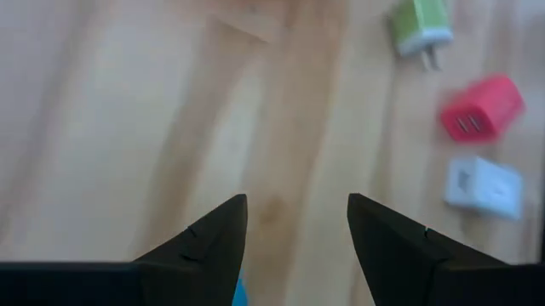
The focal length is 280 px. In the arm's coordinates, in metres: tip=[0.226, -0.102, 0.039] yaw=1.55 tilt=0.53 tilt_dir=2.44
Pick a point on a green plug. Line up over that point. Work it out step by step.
Green plug: at (419, 17)
Going straight down, the gripper lands at: (261, 194)
Error right in the image ≈ 0.096 m
Error up in the image ≈ 0.109 m
Image right, in the arm's axes = (cos(yaw), sin(yaw)) = (cos(1.55), sin(1.55)) = (0.021, 1.000)
Image up, in the arm's axes = (-sin(yaw), cos(yaw)) = (-1.000, 0.021)
Move = error right × image right + error up × image up = 0.096 × (0.021, 1.000) + 0.109 × (-1.000, 0.021) = (-0.107, 0.098) m
New position = tip + move = (0.226, -0.102) + (-0.107, 0.098) = (0.119, -0.004) m
Length of the move = √((-0.107)² + 0.098²) = 0.145 m
Lined up before moving (within 0.02 m)? 0.145 ≥ 0.02, so no
